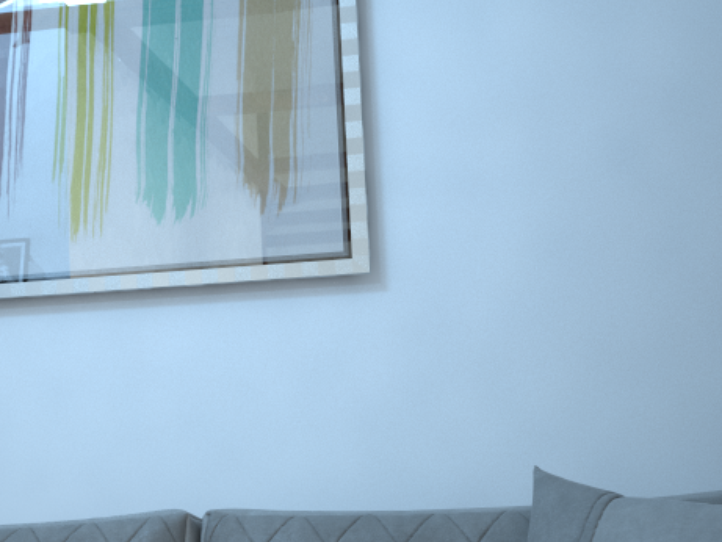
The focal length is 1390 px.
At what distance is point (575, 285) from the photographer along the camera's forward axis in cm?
288

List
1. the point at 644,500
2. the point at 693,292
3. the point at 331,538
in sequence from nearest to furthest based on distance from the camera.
the point at 644,500 → the point at 331,538 → the point at 693,292

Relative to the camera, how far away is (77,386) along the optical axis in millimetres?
2999

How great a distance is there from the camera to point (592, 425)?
2841 mm

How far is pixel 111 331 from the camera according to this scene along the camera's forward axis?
9.86 ft

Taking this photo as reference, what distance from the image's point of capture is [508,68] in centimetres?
297

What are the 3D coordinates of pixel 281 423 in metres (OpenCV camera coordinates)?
(-0.17, 0.32, 2.93)

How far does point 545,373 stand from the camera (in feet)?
9.41

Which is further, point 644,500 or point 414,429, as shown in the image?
point 414,429

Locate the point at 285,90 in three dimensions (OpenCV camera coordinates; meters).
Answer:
(-0.16, -0.39, 2.99)

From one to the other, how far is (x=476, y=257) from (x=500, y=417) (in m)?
0.33

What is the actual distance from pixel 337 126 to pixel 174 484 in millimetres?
840

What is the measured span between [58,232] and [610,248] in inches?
46.5

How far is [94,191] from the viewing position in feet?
9.91

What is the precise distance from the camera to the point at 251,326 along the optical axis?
2965 mm

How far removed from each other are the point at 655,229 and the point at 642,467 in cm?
48

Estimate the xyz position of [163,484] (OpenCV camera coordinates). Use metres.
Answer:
(-0.42, 0.46, 2.95)

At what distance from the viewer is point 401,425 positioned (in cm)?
289

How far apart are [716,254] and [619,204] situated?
22cm

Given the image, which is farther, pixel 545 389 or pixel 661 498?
pixel 545 389

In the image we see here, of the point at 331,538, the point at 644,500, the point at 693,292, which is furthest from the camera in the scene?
the point at 693,292

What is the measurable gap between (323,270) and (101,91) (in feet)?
2.12

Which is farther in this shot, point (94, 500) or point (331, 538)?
point (94, 500)
